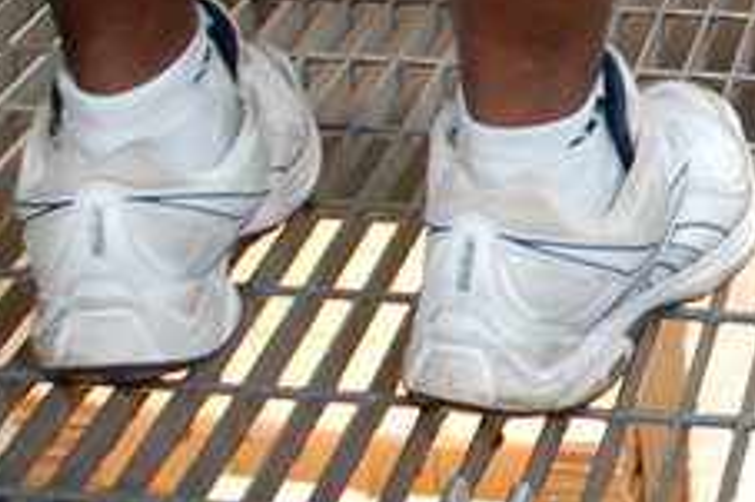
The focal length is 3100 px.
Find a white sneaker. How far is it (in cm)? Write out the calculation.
Location: (157, 227)
Opposite edges: (41, 360), (297, 74)
Size in pixels = sqrt((297 - 41)^2 + (360 - 74)^2) = 384 px
Actual size ≈ 20.1 cm
Distance from the camera = focal length * actual size / size in pixels = 3100 * 20.1 / 384 = 162.3 cm
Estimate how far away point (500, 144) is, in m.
1.565
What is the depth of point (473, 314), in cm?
156.0
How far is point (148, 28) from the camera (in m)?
1.613
